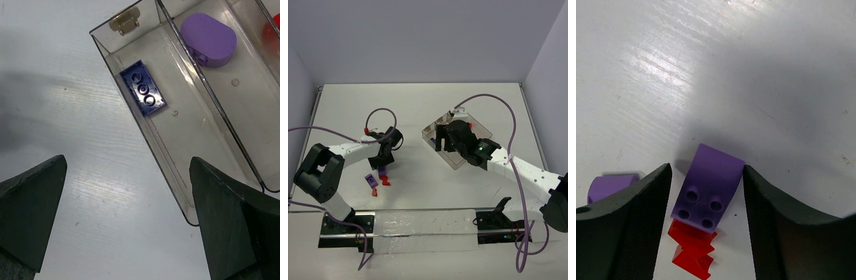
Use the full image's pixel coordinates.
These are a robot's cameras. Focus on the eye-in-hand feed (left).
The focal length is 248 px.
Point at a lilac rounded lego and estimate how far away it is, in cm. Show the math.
Position in the image: (208, 39)
Edge pixels: (180, 26), (231, 55)
Size in the image = sqrt((231 - 180)^2 + (55 - 26)^2) = 59 px
True size ≈ 6.3 cm
Distance = focal length * true size / size in the image = 248 * 6.3 / 59 = 26.5 cm
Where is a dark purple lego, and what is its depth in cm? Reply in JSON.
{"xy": [144, 88], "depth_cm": 29.8}
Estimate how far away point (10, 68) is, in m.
0.349
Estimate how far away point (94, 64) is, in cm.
32.4
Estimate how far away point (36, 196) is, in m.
0.107
